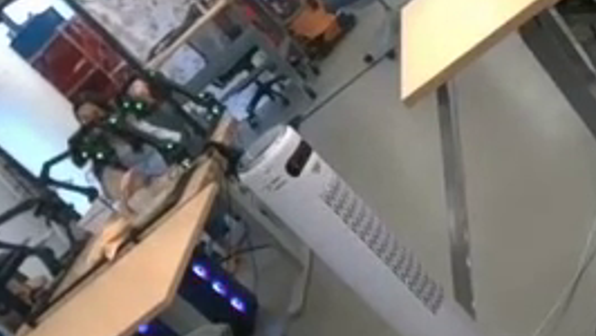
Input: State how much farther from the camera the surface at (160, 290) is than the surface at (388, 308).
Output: Roughly 51 cm
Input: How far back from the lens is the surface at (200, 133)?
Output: Roughly 332 cm
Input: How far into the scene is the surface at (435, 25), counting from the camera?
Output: Roughly 185 cm
